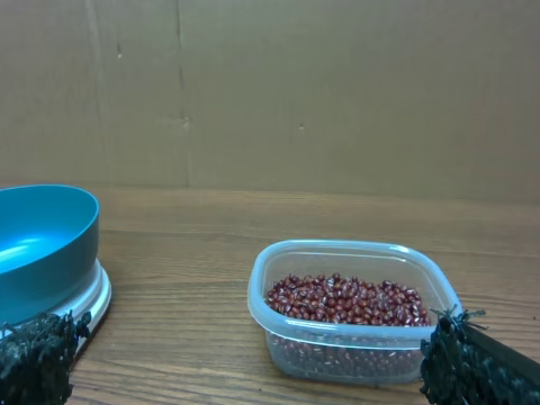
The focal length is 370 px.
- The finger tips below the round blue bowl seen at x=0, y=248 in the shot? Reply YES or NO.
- YES.
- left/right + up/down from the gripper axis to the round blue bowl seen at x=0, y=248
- To center the round blue bowl seen at x=0, y=248 on the tool axis, the gripper moves 0.268 m to the left and 0.131 m down.
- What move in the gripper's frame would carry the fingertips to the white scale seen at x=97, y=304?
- The hand-frame displacement from the fingertips to the white scale seen at x=97, y=304 is 0.150 m to the left, 0.159 m down and 0.197 m forward.
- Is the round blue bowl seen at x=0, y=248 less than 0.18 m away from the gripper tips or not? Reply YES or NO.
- NO
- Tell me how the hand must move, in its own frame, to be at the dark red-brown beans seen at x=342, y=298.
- In the gripper frame, the offset from the fingertips to the dark red-brown beans seen at x=342, y=298 is 0.074 m to the right, 0.136 m down and 0.180 m forward.
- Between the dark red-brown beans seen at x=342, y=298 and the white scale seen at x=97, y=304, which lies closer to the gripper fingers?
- Comparing the dark red-brown beans seen at x=342, y=298 with the white scale seen at x=97, y=304, the fingertips are nearer to the dark red-brown beans.
